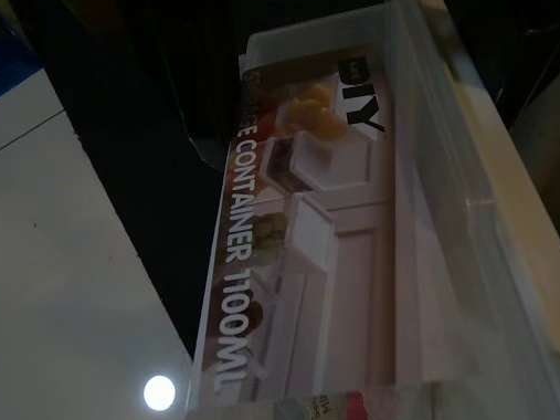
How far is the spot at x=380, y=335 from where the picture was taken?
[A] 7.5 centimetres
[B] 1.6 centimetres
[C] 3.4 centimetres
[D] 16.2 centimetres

[A]

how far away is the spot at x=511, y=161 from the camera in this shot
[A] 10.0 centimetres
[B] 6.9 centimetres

[B]

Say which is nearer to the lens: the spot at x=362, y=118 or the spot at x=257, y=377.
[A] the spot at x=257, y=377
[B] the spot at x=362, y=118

[A]

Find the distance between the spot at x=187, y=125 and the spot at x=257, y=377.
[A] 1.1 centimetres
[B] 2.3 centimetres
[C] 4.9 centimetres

[C]

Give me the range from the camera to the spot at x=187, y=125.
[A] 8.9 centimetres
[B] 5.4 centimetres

[A]

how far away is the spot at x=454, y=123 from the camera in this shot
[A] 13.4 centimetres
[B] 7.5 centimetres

[B]

